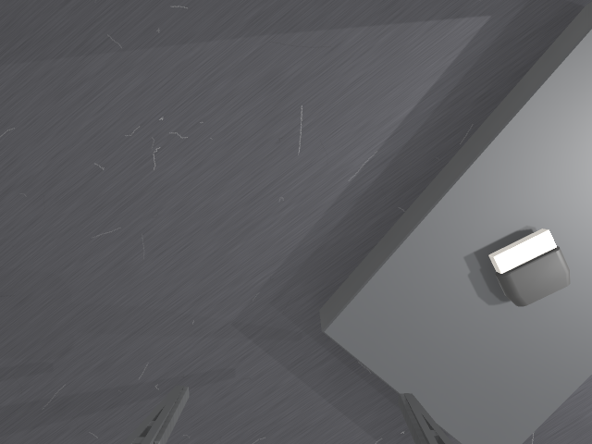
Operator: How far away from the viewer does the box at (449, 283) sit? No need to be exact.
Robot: 7 inches
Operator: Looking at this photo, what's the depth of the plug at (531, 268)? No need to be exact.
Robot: 6 inches
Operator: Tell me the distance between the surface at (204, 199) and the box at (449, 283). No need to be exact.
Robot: 5 inches
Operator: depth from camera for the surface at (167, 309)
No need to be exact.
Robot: 8 inches
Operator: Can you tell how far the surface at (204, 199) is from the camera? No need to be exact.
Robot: 8 inches
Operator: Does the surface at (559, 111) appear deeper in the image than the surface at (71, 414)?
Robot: No
